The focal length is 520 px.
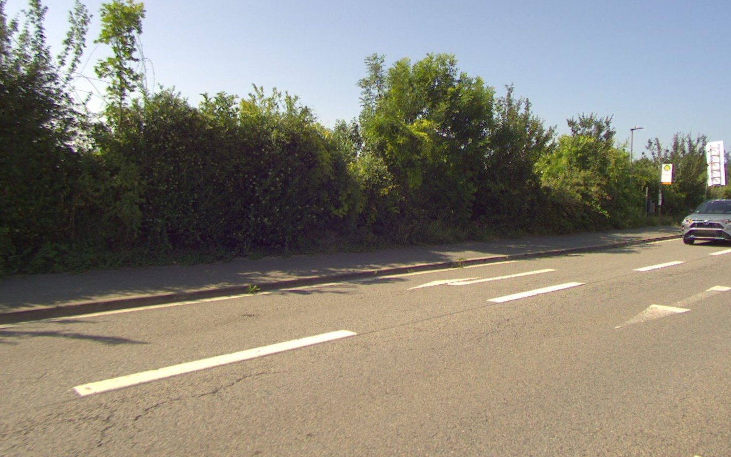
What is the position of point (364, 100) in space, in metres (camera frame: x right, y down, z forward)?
(-0.05, -3.77, 15.73)

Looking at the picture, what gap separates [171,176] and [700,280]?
10507 mm

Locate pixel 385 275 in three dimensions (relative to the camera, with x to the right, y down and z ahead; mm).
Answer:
(407, 933, 10935)

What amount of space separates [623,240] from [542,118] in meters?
5.41

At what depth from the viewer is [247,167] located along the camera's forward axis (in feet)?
37.6

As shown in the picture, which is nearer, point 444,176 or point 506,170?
point 444,176

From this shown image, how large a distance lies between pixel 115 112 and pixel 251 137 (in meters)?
2.87

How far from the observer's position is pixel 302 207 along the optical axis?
12323 mm

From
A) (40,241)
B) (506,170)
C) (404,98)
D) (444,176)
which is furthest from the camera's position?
(506,170)

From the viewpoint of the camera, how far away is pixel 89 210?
9.69 meters

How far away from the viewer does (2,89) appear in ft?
27.0

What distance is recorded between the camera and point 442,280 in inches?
401

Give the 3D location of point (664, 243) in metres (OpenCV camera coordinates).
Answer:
(10.97, 0.50, 19.92)

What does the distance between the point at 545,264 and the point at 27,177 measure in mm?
11223

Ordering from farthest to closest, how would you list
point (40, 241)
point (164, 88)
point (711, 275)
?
point (711, 275)
point (164, 88)
point (40, 241)

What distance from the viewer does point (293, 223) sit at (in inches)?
489

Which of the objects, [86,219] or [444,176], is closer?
[86,219]

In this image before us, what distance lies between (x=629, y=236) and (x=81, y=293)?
65.7 ft

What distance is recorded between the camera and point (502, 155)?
1897cm

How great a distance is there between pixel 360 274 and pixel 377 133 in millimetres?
5676

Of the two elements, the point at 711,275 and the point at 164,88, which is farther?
the point at 711,275

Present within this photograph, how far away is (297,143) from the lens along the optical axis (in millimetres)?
12276

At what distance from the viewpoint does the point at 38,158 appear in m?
8.78
